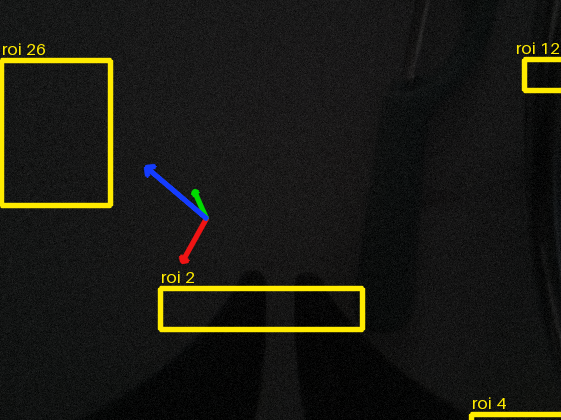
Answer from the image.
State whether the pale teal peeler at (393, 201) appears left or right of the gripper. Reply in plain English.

For the pale teal peeler at (393, 201), it's right.

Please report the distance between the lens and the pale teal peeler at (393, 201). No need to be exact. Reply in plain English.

I'd estimate 16 cm.

